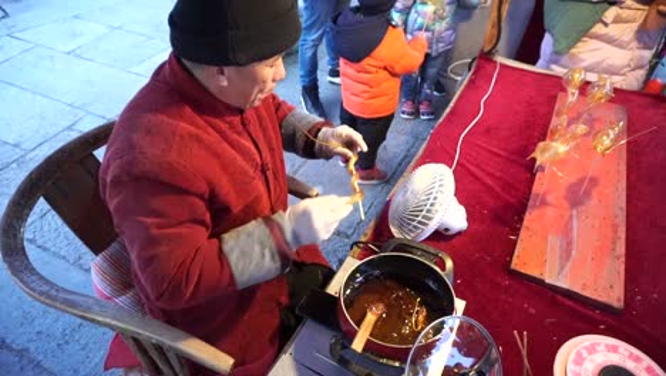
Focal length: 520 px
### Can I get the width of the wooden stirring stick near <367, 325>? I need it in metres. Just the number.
0.021

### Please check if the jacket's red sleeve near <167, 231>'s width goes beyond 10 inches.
Nope.

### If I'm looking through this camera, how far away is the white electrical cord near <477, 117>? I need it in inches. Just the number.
70.0

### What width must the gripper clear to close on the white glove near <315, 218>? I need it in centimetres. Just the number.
9.1

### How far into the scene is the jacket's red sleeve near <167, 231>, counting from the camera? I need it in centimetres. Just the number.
94.5

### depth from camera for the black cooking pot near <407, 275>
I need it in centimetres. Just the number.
106.7

